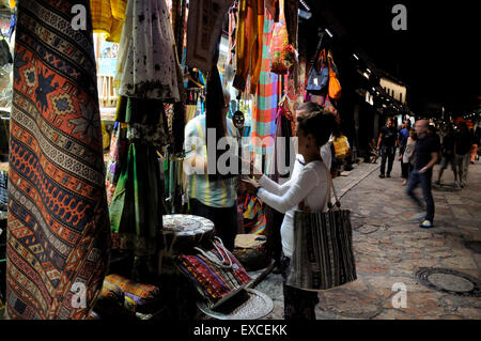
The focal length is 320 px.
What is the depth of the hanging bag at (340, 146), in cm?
529.3
